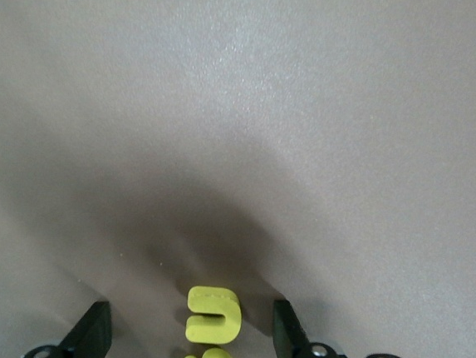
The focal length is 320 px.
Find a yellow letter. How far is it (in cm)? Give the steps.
Pixel: (218, 329)
Edge pixels: (212, 343), (216, 287)
Size in pixels = sqrt((216 - 212)**2 + (343 - 287)**2) = 56 px
Real size ~ 2.4 cm
Depth = focal length * real size / size in pixels = 320 * 2.4 / 56 = 13.7 cm
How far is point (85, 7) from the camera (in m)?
0.126
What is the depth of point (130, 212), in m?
0.140
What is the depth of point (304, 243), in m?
0.143
